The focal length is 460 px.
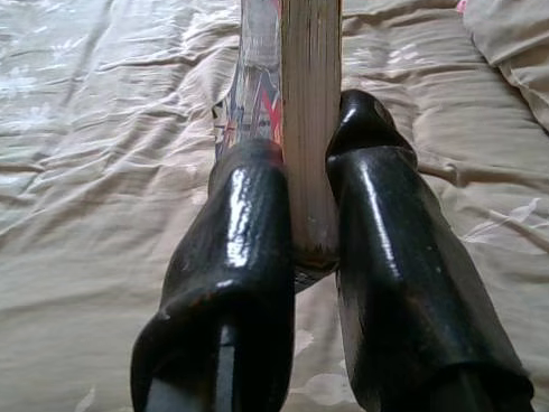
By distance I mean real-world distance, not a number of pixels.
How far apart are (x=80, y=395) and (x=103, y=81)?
1.454 feet

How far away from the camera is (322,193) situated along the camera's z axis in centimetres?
8.0

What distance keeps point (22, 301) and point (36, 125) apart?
271 mm

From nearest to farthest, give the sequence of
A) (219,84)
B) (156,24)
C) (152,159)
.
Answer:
(152,159) < (219,84) < (156,24)

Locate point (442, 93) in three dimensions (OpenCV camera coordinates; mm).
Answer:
(204, -137, 538)

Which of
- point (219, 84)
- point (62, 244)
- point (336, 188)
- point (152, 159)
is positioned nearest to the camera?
point (336, 188)

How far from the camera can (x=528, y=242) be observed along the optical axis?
0.363 metres

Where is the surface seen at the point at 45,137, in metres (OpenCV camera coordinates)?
(-0.275, -0.082, 0.548)

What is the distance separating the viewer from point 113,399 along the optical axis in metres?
0.317

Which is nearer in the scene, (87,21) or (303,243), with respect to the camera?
(303,243)

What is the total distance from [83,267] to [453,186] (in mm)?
350

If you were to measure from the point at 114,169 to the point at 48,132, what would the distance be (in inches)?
5.10

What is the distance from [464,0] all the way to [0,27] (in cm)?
74.7

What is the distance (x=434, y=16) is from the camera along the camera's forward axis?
665 mm

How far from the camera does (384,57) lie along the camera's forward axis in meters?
0.610

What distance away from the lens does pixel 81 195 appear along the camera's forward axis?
46.6cm

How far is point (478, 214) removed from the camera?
394 millimetres

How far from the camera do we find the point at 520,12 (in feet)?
1.611

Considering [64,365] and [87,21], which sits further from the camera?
[87,21]

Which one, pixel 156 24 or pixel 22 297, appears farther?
pixel 156 24

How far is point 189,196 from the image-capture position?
449mm

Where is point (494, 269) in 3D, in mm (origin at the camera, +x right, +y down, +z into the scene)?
(180, 52, 355)

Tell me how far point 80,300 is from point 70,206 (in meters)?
0.120
